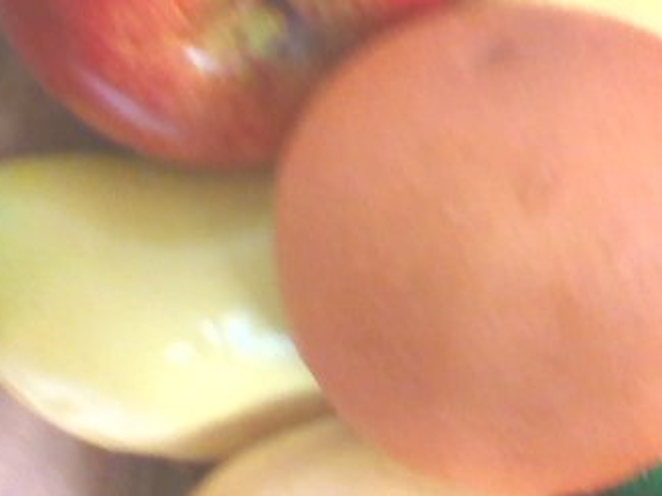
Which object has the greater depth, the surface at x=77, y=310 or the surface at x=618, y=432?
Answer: surface at x=77, y=310
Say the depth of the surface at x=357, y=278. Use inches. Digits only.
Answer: 6.3
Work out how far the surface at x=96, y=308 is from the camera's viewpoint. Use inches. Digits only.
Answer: 8.2
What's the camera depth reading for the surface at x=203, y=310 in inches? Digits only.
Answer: 8.1
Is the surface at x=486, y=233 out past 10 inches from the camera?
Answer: nope
